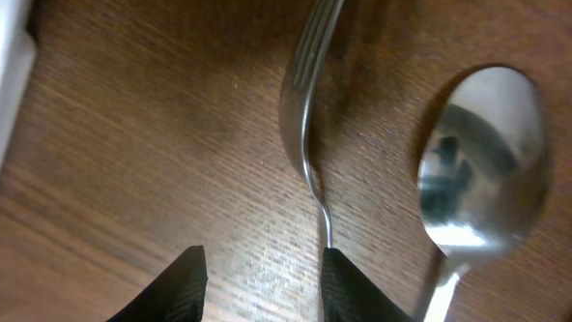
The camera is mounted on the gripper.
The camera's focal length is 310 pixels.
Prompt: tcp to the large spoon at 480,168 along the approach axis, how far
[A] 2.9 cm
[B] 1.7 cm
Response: A

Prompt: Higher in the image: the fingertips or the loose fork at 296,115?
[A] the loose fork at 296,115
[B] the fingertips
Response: A

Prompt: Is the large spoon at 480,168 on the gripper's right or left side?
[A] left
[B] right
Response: B

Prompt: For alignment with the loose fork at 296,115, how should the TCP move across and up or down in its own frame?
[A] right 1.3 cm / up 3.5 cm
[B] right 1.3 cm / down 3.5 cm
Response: A

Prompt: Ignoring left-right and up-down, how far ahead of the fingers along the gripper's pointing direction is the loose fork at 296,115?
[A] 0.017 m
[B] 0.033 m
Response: B

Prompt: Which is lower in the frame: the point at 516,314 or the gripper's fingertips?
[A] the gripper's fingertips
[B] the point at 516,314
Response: B

